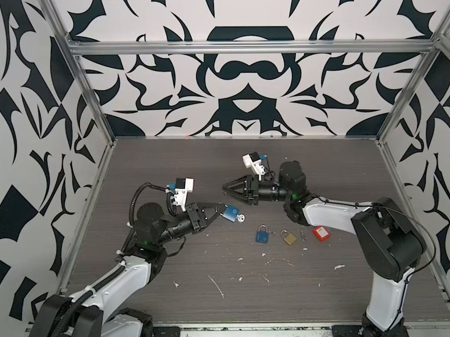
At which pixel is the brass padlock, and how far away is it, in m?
(290, 238), 0.947 m
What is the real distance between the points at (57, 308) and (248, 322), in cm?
51.9
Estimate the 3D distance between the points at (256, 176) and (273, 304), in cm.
37.7
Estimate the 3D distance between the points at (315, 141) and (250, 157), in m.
0.53
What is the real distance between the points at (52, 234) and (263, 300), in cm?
68.1
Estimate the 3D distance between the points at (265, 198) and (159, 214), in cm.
30.2
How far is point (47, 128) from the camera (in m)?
0.87
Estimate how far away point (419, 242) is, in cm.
52.9
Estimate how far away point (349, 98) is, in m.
1.15
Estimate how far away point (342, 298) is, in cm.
83.6
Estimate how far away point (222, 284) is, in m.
0.86
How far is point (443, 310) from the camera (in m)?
0.83
